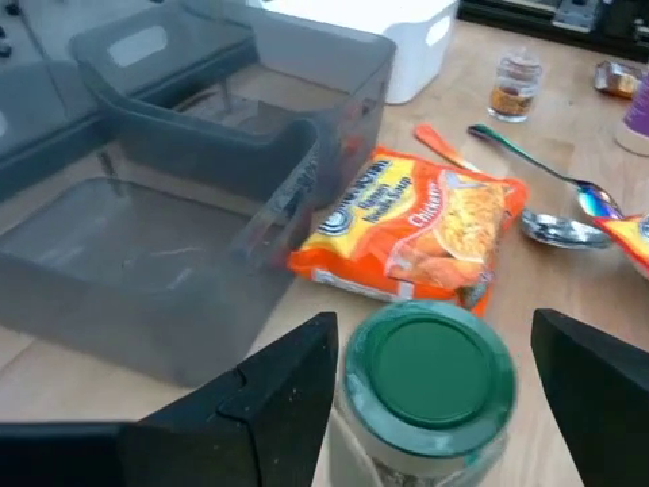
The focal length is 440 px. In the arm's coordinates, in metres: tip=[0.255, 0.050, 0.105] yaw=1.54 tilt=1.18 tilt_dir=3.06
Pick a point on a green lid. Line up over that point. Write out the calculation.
Green lid: at (429, 380)
Going straight down, the gripper lands at: (430, 331)
Gap right in the picture ≈ -0.001 m
Gap up in the picture ≈ -0.013 m
Picture right, in the arm's axes = (cos(yaw), sin(yaw)) = (cos(1.54), sin(1.54)) = (0.031, 1.000)
Picture up, in the arm's axes = (-sin(yaw), cos(yaw)) = (-1.000, 0.031)
Move = gap right · picture right + gap up · picture up = -0.001 · (0.031, 1.000) + (-0.013) · (-1.000, 0.031) = (0.013, -0.001) m
Goal = tip + move = (0.255, 0.050) + (0.013, -0.001) = (0.268, 0.049) m
Distance to move = √(0.013² + (-0.001)²) = 0.013 m
Lined up before the move (within 0.02 m)? 0.013 < 0.02, so yes
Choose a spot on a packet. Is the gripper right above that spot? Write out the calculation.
Packet: at (402, 245)
Going straight down, the gripper lands at: (430, 331)
Gap right in the picture ≈ 0.003 m
Gap up in the picture ≈ 0.105 m
Picture right, in the arm's axes = (cos(yaw), sin(yaw)) = (cos(1.54), sin(1.54)) = (0.031, 1.000)
Picture up, in the arm's axes = (-sin(yaw), cos(yaw)) = (-1.000, 0.031)
Move = gap right · picture right + gap up · picture up = 0.003 · (0.031, 1.000) + 0.105 · (-1.000, 0.031) = (-0.105, 0.006) m
Goal = tip + move = (0.255, 0.050) + (-0.105, 0.006) = (0.150, 0.056) m
Distance to move = √((-0.105)² + 0.006²) = 0.105 m
Lined up (within 0.02 m)? 0.105 ≥ 0.02, so no
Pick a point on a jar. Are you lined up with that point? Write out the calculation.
Jar: at (518, 68)
Going straight down, the gripper lands at: (430, 331)
Gap right in the picture ≈ 0.111 m
Gap up in the picture ≈ 0.341 m
Picture right, in the arm's axes = (cos(yaw), sin(yaw)) = (cos(1.54), sin(1.54)) = (0.031, 1.000)
Picture up, in the arm's axes = (-sin(yaw), cos(yaw)) = (-1.000, 0.031)
Move = gap right · picture right + gap up · picture up = 0.111 · (0.031, 1.000) + 0.341 · (-1.000, 0.031) = (-0.338, 0.122) m
Goal = tip + move = (0.255, 0.050) + (-0.338, 0.122) = (-0.083, 0.172) m
Distance to move = √((-0.338)² + 0.122²) = 0.359 m
Lined up (within 0.02 m)? 0.359 ≥ 0.02, so no
